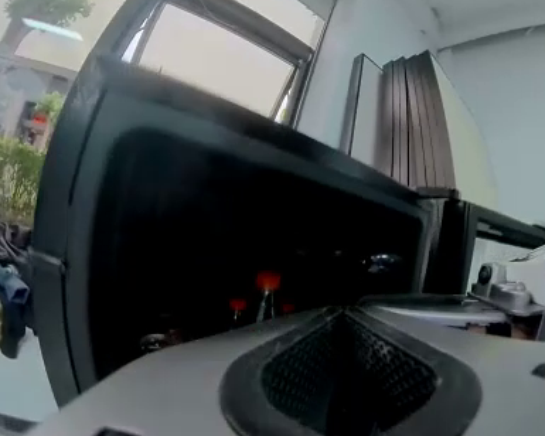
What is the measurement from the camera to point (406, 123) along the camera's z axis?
65.9cm

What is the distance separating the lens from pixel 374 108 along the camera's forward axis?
0.809 metres

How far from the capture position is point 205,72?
0.947 meters

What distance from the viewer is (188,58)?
897 mm

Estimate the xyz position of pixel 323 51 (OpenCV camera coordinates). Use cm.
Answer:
(22.8, -93.4, 98.1)

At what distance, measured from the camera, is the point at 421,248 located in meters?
0.236

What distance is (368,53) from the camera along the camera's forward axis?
86.2 cm

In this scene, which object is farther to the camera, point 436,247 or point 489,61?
point 489,61

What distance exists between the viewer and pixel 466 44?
996 mm

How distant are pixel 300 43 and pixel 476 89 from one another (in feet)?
4.539

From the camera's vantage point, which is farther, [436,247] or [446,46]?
[446,46]

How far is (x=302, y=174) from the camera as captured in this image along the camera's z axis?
0.149 metres

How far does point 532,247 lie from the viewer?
202mm

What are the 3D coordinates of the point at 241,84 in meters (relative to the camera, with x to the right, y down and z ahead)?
(-0.195, -0.685, 1.028)

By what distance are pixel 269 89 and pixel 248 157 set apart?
116.3cm

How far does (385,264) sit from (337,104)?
804mm

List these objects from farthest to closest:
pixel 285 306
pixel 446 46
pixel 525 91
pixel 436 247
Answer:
pixel 446 46
pixel 525 91
pixel 285 306
pixel 436 247

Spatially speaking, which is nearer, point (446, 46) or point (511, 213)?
point (511, 213)

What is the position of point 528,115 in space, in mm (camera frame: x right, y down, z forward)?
(1603, -686, 639)

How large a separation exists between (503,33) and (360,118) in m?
1.787

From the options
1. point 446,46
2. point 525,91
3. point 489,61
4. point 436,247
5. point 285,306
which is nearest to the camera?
point 436,247

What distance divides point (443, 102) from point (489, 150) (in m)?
0.912

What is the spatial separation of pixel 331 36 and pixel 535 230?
1.314m
